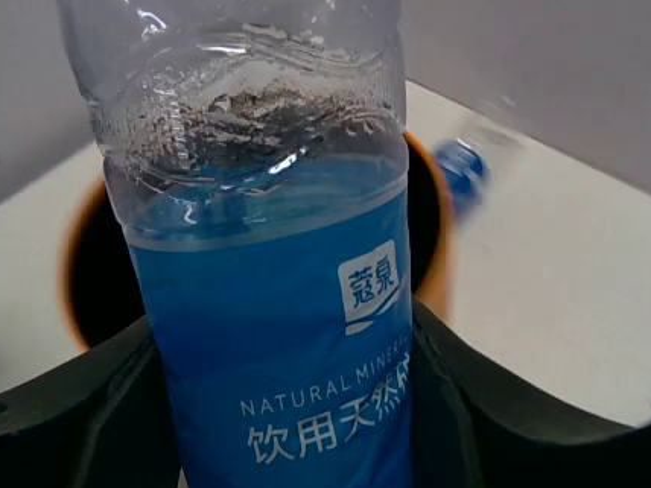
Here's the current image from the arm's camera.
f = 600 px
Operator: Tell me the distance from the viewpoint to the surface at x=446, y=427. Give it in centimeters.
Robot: 6.8
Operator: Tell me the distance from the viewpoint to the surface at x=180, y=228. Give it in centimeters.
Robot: 9.5
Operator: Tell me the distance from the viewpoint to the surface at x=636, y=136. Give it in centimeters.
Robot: 60.4
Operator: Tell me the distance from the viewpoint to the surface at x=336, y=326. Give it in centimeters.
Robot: 9.9
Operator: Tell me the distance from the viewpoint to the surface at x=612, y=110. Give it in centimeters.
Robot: 60.6
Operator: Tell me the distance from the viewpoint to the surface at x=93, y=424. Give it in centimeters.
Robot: 6.8
